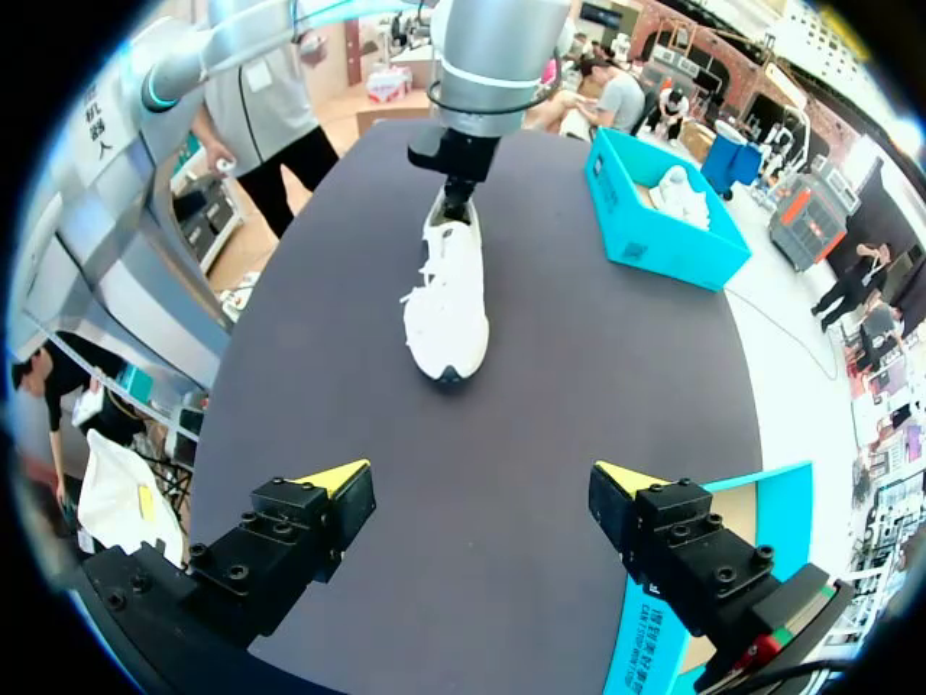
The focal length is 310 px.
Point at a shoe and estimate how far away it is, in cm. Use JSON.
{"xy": [446, 297], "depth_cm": 35.0}
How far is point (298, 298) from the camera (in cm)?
42.7
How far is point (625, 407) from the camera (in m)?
0.40
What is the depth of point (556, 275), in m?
0.49
